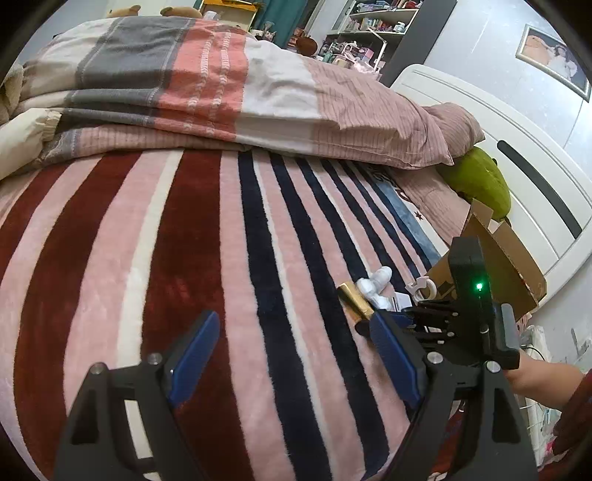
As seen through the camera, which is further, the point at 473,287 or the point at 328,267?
the point at 328,267

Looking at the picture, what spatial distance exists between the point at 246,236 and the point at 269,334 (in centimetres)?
12.3

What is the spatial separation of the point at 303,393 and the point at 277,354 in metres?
0.043

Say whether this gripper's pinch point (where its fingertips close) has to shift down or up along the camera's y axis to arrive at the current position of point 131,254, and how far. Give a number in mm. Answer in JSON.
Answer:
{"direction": "up", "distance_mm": 31}

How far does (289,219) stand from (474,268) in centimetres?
25.0

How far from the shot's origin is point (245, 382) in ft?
0.520

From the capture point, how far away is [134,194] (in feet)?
0.781

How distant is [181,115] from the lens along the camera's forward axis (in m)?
0.307

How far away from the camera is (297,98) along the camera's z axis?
0.391 meters

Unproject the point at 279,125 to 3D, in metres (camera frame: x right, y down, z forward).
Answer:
(-0.030, -0.243, 0.393)

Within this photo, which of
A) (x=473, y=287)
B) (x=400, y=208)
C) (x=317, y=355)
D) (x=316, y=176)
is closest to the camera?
(x=473, y=287)

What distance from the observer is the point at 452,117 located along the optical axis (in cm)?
49.5

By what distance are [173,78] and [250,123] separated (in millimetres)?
177

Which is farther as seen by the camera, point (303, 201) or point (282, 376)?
point (303, 201)

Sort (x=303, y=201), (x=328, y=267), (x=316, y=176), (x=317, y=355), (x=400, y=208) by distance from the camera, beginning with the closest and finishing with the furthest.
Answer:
(x=317, y=355), (x=328, y=267), (x=303, y=201), (x=316, y=176), (x=400, y=208)

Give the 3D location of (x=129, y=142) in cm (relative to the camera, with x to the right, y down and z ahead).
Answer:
(-28.1, -18.3, 27.8)

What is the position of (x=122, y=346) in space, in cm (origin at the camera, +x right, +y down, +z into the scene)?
(-13.8, 7.7, 13.1)

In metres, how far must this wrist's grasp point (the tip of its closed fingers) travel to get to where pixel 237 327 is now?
0.085

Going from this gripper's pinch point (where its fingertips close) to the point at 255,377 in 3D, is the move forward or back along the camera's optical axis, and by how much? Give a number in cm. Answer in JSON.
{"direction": "forward", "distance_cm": 3.4}

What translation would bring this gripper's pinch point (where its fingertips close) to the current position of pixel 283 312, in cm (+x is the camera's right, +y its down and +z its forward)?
(-1.0, 2.7, 8.9)

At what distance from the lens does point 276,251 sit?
272mm

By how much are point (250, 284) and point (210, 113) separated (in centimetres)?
31.5

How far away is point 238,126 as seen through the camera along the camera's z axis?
368 millimetres

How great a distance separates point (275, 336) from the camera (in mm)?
199

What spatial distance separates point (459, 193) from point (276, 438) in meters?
0.878

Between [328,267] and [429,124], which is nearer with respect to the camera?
[328,267]

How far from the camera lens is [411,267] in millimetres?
369
